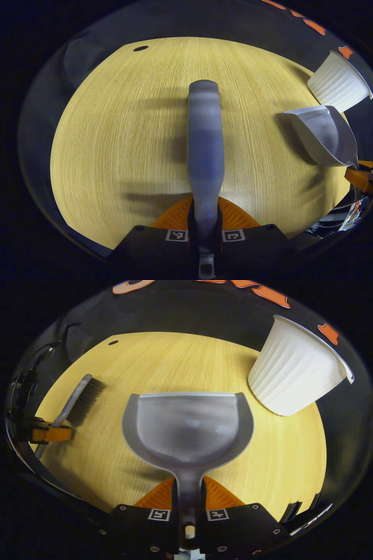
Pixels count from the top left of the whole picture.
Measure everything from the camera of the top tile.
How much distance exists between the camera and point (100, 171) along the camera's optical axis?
0.144 m

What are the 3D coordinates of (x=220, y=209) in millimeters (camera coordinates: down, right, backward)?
(69, 27, -90)

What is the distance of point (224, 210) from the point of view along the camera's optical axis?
0.090 meters

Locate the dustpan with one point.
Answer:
[325, 134]

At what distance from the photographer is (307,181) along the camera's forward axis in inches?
4.96

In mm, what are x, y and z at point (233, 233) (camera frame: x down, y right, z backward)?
(70, 27, -55)

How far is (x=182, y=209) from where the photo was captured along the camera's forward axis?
0.314 feet

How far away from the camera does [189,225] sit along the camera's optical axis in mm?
74

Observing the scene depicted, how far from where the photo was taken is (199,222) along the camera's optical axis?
80 millimetres

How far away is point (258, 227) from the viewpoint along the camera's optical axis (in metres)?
0.053

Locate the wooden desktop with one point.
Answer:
[119, 128]

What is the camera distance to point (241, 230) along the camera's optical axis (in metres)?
0.056
